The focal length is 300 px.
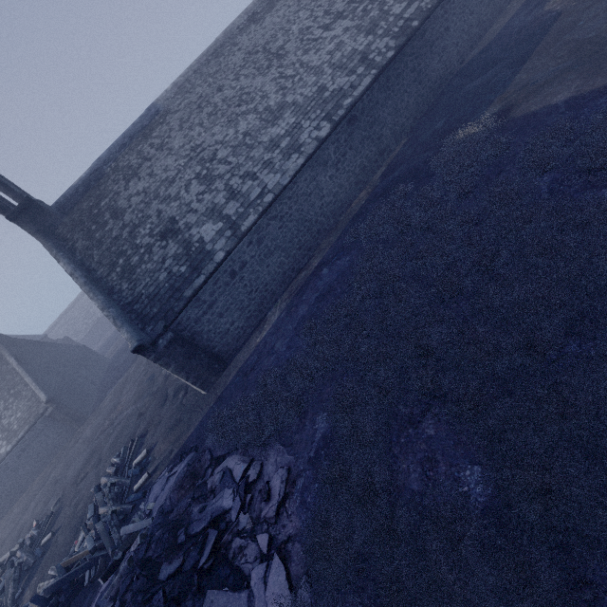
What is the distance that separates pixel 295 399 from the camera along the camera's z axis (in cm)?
779

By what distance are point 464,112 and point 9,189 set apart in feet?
61.9

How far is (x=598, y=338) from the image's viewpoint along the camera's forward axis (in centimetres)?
411

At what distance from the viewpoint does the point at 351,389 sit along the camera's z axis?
6.49m

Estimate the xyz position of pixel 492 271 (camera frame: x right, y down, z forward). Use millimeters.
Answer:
(3636, -611, 5832)

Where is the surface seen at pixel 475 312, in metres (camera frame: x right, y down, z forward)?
(3.26, 0.17, 5.74)

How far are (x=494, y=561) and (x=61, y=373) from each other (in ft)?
114

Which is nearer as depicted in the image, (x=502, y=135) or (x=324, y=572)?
(x=324, y=572)

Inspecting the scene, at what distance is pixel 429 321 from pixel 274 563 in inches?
204

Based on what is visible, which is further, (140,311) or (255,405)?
(140,311)

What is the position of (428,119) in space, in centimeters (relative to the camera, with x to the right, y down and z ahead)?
(566, -837, 1377)

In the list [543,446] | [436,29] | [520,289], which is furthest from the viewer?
[436,29]

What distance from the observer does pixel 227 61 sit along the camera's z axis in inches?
605

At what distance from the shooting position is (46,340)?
157 ft

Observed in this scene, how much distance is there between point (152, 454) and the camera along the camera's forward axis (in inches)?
475

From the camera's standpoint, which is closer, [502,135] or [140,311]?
[502,135]

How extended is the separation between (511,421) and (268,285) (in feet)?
32.7

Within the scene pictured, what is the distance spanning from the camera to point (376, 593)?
3922mm

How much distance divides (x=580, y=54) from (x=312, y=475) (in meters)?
13.5

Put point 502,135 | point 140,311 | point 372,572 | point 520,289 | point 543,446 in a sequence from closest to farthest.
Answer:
point 543,446, point 372,572, point 520,289, point 502,135, point 140,311

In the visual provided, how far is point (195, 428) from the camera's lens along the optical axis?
10.9 m

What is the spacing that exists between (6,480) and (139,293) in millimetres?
24522

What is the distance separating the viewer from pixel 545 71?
31.0 ft
